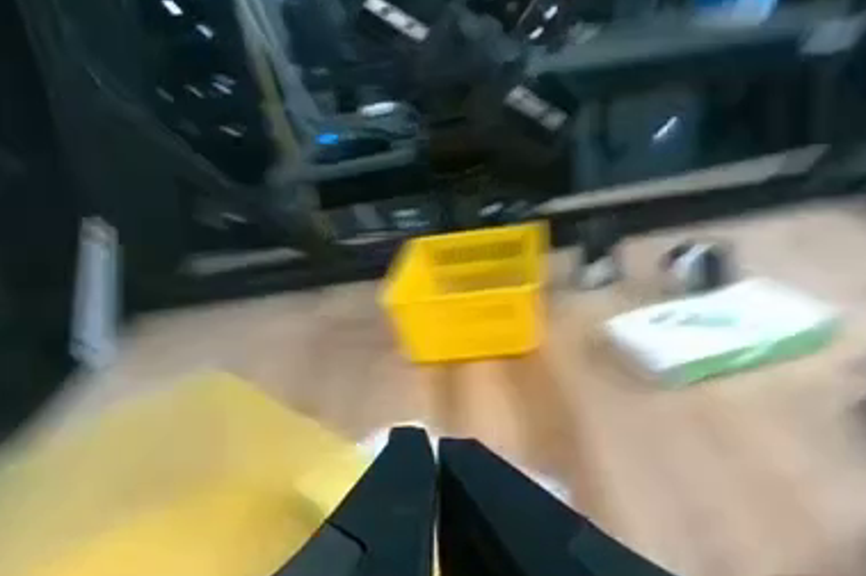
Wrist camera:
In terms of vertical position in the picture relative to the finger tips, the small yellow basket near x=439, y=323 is further up.
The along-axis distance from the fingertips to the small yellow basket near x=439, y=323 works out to 16 inches.
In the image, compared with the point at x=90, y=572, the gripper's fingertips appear higher.
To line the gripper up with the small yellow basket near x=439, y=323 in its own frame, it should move 2 inches right and 5 inches down.
